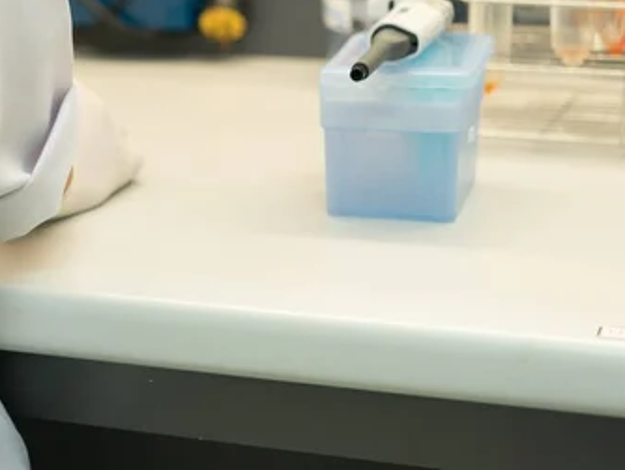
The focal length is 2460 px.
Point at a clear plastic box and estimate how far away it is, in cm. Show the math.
Location: (405, 130)
Edge pixels: (352, 216), (461, 34)
Span in the image = √((461 − 352)² + (216 − 34)²) = 212 px
True span ≈ 12.6 cm
Distance = focal length × true span ÷ span in the image = 2460 × 12.6 ÷ 212 = 146.2 cm
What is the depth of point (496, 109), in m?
1.689
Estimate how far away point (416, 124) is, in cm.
146.2
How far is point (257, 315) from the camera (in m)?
1.345
